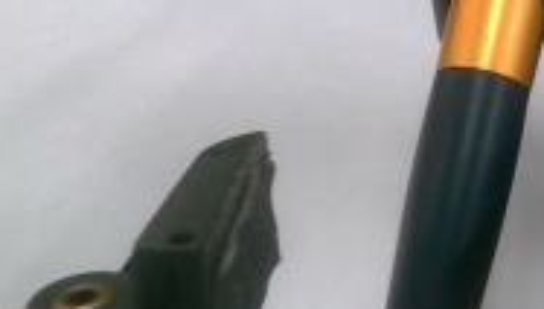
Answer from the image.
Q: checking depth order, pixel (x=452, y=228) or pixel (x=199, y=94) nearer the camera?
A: pixel (x=452, y=228)
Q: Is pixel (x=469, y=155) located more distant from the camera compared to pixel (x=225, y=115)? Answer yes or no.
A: no
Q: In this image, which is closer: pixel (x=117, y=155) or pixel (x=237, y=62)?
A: pixel (x=117, y=155)
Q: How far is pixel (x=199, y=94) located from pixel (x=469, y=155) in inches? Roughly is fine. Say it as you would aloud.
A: nine inches
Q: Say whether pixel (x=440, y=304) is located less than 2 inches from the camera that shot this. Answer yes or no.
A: no
